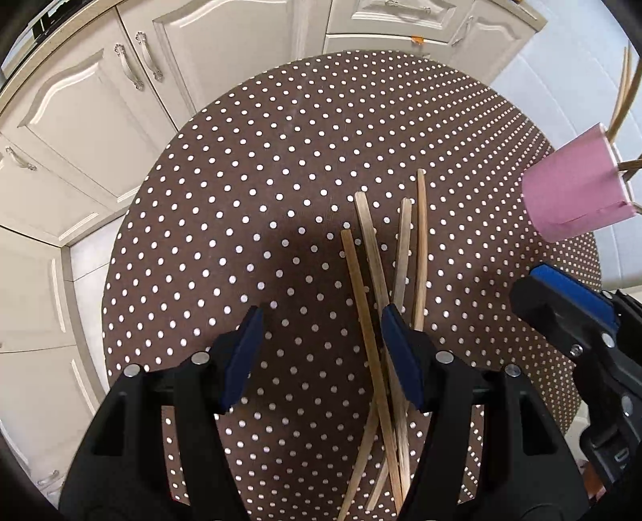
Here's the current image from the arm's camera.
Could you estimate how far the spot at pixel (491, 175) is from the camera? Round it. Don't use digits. seventeen centimetres
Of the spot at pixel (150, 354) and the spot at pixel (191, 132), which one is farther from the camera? the spot at pixel (191, 132)
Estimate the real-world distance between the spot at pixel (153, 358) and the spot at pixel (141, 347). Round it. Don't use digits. one centimetre
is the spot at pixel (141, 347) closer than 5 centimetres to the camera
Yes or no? no
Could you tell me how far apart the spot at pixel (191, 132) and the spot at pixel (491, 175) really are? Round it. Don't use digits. twenty-three centimetres
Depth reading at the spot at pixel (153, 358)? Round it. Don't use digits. eleven centimetres
